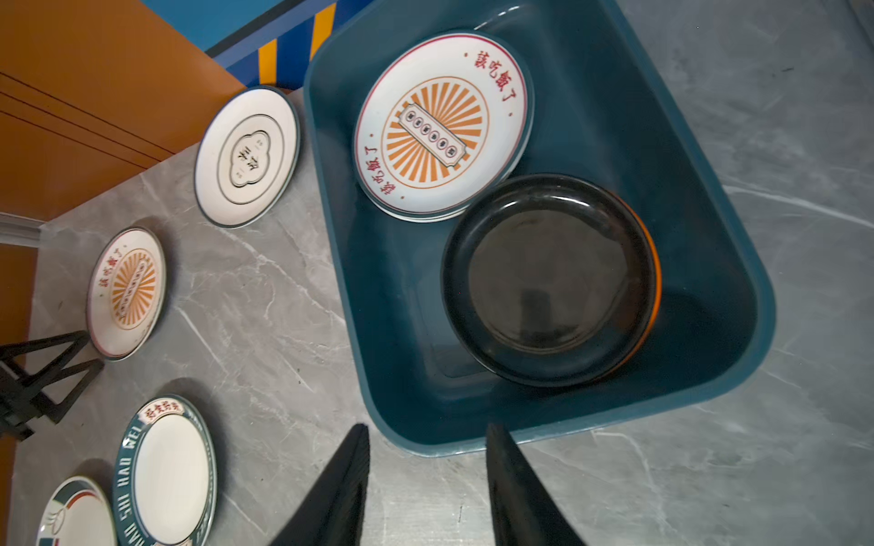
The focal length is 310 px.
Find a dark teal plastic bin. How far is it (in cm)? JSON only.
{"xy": [611, 135], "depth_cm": 24.8}
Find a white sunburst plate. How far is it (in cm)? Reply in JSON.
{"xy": [444, 120], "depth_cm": 29.8}
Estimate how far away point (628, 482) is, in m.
0.223
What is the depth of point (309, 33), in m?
0.357
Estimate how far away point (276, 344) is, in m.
0.353
